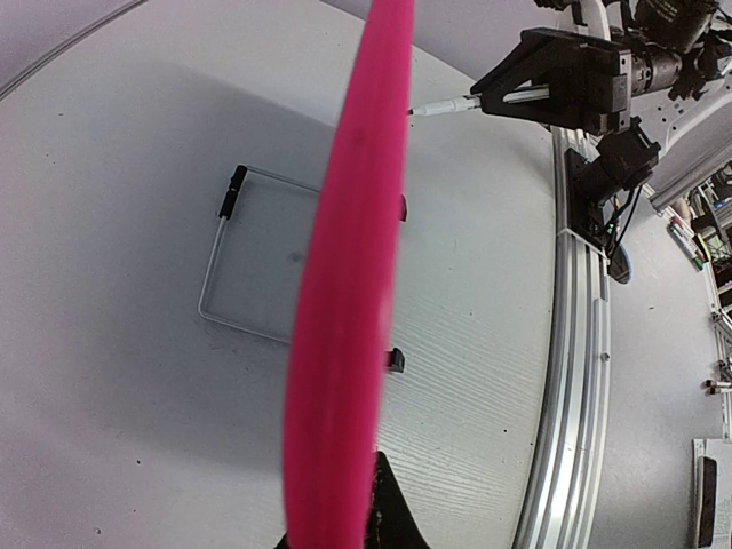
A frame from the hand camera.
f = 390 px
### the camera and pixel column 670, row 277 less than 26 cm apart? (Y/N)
N

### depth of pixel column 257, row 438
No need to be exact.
~26 cm

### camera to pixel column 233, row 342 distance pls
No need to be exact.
~29 cm

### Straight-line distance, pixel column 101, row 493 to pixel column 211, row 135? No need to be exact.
~34 cm

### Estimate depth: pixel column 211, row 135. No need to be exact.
~37 cm

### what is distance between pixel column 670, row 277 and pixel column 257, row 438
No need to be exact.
~74 cm

